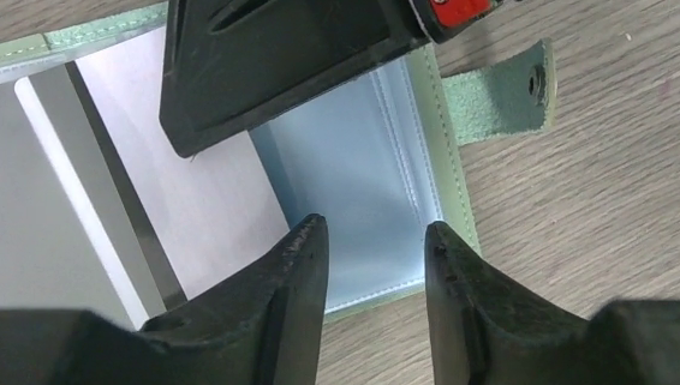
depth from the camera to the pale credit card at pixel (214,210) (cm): 14.8
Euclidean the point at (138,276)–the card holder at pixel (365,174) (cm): 7.0
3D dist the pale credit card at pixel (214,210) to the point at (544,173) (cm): 10.5
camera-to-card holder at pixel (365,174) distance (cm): 15.5
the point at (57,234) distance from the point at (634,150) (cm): 18.0
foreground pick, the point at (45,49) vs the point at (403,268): point at (45,49)
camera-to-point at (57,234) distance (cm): 14.8
